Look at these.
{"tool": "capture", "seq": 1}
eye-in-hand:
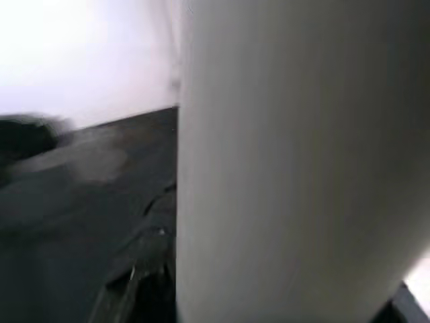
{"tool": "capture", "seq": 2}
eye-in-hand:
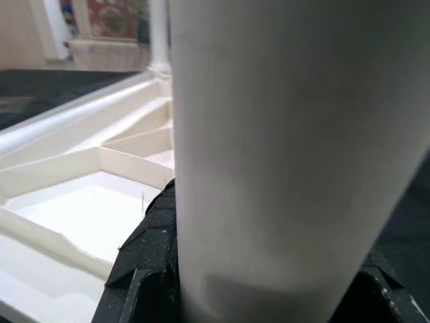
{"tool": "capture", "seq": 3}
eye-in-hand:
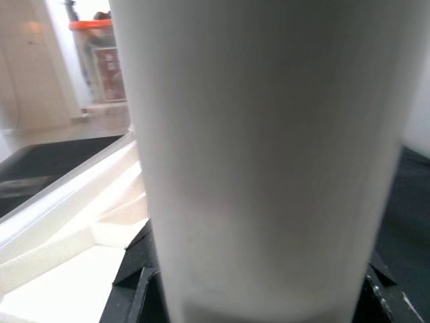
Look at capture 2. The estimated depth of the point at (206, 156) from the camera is 5 centimetres.
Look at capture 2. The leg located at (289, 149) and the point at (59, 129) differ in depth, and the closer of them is the leg located at (289, 149).
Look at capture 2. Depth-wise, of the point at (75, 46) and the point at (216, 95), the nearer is the point at (216, 95).
